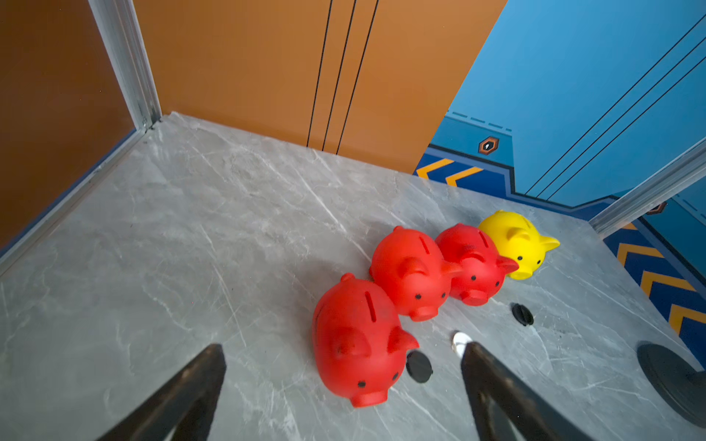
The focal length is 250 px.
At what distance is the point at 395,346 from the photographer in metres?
0.235

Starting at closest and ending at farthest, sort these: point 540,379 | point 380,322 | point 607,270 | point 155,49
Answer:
point 380,322 < point 540,379 < point 155,49 < point 607,270

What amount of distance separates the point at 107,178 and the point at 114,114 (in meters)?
0.145

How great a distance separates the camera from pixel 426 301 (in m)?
0.310

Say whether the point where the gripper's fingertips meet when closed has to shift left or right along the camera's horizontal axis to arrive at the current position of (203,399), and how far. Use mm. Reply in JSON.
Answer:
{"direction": "left", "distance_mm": 46}

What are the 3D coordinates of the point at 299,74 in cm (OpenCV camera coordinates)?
(-9.0, -26.1, 48.3)

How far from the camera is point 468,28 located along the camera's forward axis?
1.410 feet

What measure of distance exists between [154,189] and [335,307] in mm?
352

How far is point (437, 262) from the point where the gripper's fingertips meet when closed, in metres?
0.253

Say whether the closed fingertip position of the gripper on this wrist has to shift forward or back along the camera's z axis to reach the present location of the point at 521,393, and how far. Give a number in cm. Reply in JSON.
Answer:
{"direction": "back", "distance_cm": 2.6}

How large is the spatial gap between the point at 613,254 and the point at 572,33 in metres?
0.534

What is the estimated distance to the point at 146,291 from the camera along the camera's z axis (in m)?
0.303

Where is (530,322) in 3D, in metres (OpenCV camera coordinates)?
(0.317, 0.169, 0.422)

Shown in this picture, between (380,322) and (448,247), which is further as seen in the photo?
(448,247)

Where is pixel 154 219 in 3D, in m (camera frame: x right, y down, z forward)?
(-0.280, 0.003, 0.363)

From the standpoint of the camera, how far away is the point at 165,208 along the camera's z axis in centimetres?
37.8

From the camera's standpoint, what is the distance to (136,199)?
37.6 centimetres

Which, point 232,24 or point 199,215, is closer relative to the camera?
point 199,215

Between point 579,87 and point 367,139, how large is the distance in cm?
42.9

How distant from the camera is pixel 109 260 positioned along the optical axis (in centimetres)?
31.3

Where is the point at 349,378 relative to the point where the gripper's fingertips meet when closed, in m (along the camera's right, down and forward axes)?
(0.003, 0.089, 0.131)

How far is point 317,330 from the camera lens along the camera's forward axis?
26.0 cm

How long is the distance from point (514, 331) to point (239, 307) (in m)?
0.431

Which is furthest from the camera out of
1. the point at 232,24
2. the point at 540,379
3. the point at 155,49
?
the point at 155,49

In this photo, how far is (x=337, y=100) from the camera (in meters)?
0.517

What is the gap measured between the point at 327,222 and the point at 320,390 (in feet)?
0.788

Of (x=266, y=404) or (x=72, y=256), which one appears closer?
(x=266, y=404)
